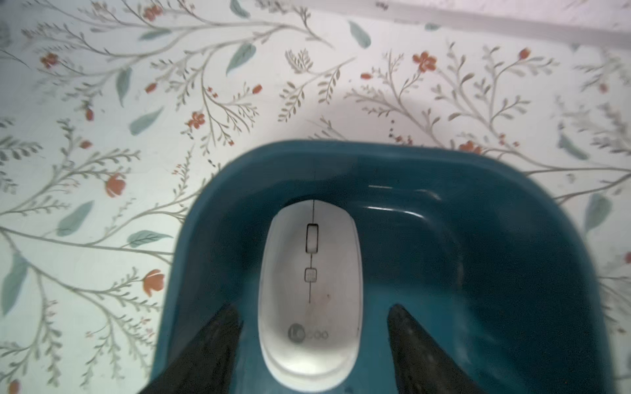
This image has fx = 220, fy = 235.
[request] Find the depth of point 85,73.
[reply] 18.8 centimeters
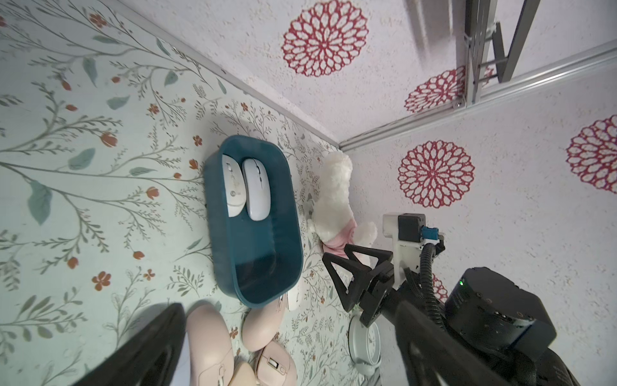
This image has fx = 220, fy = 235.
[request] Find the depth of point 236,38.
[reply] 39.4 centimeters
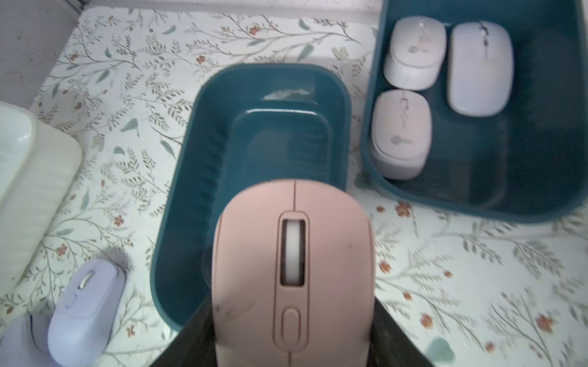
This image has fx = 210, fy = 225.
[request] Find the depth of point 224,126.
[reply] 26.8 centimeters
